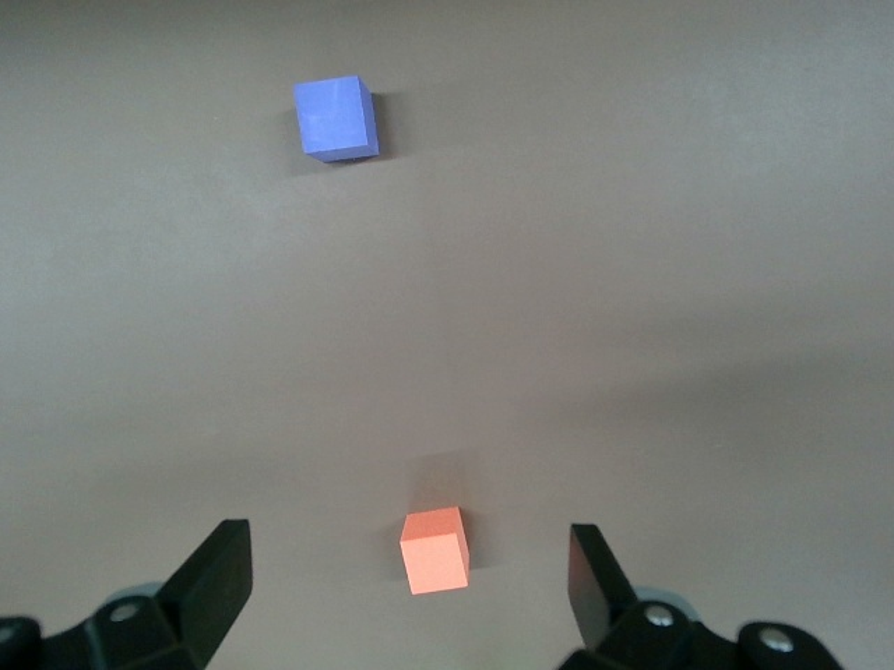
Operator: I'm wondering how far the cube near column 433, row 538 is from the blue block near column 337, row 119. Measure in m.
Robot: Straight line: 0.419 metres.
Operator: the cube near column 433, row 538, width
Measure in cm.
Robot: It measures about 6.9 centimetres.
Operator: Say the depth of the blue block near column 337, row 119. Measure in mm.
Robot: Estimated at 480 millimetres.
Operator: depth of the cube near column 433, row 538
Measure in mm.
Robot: Its depth is about 560 millimetres.
